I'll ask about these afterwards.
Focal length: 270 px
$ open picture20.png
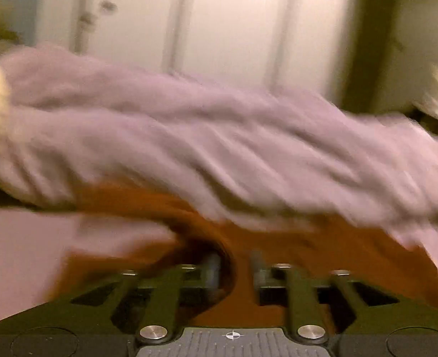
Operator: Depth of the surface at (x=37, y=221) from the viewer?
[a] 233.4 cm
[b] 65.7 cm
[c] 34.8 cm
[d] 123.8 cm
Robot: [c]
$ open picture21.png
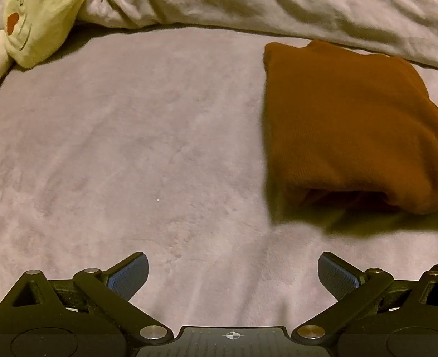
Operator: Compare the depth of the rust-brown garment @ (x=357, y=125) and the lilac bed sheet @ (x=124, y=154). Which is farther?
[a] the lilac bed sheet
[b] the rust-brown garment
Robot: [a]
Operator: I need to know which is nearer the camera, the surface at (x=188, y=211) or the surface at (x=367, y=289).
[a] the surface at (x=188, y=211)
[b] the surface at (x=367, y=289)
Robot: [b]
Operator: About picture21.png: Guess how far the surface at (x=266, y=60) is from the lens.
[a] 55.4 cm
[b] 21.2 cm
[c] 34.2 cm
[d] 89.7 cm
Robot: [c]
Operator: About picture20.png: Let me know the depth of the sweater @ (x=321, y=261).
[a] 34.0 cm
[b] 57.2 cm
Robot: [a]
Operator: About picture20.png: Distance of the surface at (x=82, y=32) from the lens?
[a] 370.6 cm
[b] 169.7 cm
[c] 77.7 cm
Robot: [b]
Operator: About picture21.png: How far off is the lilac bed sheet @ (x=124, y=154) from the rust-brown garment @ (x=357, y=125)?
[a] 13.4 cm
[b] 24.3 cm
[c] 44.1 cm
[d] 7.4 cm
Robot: [b]
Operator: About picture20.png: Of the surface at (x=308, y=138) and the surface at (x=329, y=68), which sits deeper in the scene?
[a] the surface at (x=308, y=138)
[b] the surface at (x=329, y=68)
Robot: [b]
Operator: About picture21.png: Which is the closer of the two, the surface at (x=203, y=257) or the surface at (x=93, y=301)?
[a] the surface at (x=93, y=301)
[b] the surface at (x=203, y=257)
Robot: [a]
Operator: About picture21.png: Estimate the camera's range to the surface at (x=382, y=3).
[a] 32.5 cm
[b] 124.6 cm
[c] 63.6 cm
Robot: [a]
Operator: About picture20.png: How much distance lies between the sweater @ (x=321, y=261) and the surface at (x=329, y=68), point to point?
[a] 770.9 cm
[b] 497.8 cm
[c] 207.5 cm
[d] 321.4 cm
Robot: [c]
